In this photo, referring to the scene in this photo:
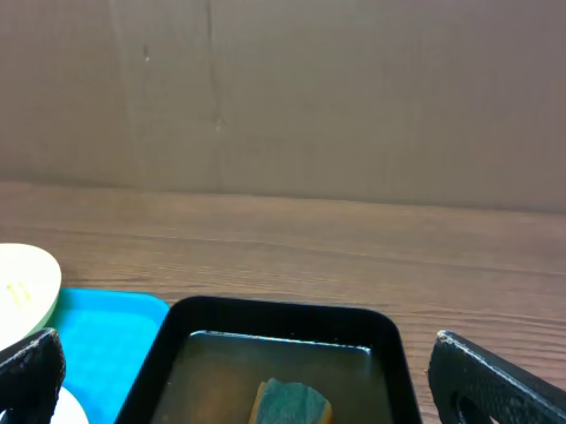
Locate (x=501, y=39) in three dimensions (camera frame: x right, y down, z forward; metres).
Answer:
(0.266, -0.212, 0.494)

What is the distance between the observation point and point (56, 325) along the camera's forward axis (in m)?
0.345

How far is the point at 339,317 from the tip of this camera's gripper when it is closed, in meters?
0.248

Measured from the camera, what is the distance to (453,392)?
0.089m

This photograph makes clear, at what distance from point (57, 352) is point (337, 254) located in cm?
40.2

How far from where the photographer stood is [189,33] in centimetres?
52.7

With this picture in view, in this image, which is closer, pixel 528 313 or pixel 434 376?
pixel 434 376

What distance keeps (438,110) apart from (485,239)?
18.2cm

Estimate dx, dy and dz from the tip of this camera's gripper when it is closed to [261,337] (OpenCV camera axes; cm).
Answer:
(-1.0, 7.8, 25.0)

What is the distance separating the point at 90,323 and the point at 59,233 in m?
0.210

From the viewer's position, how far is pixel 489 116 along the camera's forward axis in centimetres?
53.7

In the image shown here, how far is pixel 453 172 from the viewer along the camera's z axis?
58.1 centimetres

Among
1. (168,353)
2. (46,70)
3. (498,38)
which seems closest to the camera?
(168,353)

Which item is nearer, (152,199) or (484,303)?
(484,303)

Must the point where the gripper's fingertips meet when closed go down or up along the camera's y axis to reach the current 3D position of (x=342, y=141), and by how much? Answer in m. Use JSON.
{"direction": "up", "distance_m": 0.138}

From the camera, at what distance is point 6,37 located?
1.818 ft

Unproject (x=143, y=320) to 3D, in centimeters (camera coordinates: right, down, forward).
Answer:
(-13.4, 10.4, 35.3)

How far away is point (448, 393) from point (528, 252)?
0.469 metres

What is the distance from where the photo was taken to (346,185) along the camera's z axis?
0.608 metres

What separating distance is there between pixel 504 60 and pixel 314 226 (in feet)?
1.035

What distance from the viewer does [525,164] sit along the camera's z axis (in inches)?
22.15

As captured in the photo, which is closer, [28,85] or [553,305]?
[553,305]

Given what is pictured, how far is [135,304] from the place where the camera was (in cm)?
35.7

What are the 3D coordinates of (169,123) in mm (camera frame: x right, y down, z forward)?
(-182, -142, 592)

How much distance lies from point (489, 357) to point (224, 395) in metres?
0.252

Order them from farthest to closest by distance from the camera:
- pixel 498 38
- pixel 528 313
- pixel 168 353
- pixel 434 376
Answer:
pixel 498 38
pixel 528 313
pixel 168 353
pixel 434 376

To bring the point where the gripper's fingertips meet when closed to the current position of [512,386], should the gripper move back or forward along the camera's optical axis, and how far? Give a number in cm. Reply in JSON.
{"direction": "back", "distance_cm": 2.3}
